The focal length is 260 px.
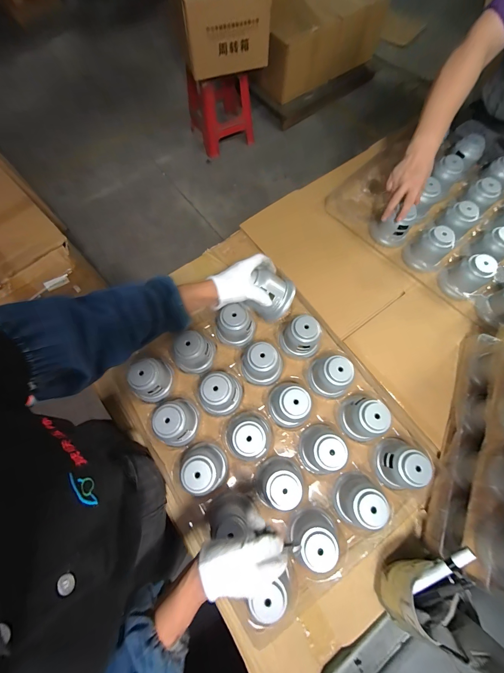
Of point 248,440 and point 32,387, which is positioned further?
point 248,440

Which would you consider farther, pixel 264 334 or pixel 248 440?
pixel 264 334

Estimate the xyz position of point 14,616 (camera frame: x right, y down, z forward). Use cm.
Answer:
(-14.3, 16.8, 15.7)

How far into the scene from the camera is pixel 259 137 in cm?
189.1

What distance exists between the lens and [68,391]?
1.076 feet

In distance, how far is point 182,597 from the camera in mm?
305

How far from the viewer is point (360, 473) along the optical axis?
19.97 inches

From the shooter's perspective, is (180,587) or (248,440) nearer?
(180,587)

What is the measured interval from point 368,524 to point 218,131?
2.243 metres

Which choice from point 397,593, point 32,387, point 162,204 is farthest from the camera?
point 162,204

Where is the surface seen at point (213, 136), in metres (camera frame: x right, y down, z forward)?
(-0.270, -1.390, 1.846)

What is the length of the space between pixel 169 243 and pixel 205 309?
123.6 cm

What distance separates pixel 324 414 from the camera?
549mm

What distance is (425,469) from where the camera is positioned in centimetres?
44.7

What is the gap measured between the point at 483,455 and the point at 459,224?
516mm

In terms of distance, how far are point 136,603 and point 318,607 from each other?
0.353 meters

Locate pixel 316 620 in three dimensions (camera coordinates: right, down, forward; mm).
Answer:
(115, 506, 462)

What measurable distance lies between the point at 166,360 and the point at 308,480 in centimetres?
37.2

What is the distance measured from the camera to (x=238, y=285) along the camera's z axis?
0.441 m

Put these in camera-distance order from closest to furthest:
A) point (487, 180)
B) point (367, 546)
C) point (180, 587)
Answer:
point (180, 587) → point (367, 546) → point (487, 180)

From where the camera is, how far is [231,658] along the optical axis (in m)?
0.915

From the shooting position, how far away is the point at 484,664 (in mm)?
304

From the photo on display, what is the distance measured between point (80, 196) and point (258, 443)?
2225 mm
